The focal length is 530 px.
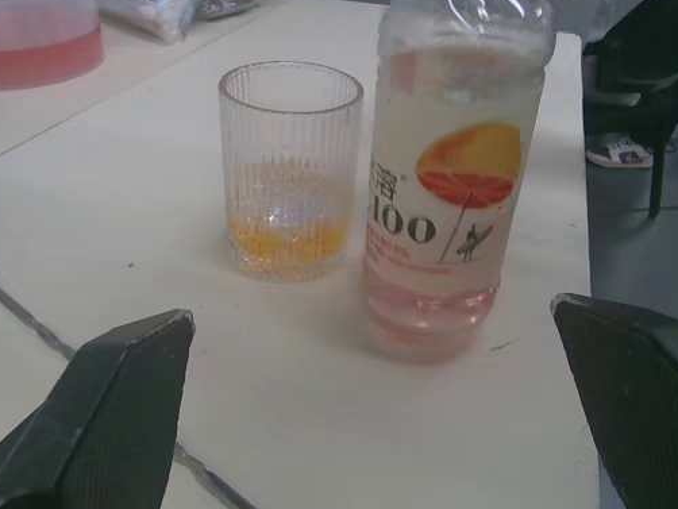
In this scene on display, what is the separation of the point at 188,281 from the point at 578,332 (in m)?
0.220

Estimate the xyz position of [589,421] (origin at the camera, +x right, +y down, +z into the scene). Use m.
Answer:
(0.042, 0.028, 0.090)

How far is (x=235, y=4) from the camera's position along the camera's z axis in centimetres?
63.7

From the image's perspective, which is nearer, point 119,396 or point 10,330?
point 119,396

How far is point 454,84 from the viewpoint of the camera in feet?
0.578

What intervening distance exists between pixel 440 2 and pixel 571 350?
0.126 meters

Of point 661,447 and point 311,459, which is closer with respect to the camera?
point 661,447

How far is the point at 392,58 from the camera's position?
0.613 ft

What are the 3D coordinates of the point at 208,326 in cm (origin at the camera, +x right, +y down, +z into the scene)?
(-6.2, 3.4, 25.3)

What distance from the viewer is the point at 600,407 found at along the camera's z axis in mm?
86

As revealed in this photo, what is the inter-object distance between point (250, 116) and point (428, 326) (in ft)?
0.391

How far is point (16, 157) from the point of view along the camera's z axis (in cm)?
36.8

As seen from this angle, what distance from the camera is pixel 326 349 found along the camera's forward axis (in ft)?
0.809

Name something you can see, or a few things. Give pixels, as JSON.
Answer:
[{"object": "glass", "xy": [292, 170]}]

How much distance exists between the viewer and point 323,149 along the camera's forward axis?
239mm

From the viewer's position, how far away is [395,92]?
186mm

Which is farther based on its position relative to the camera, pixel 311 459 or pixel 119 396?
pixel 311 459

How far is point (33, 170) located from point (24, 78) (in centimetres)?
13.8
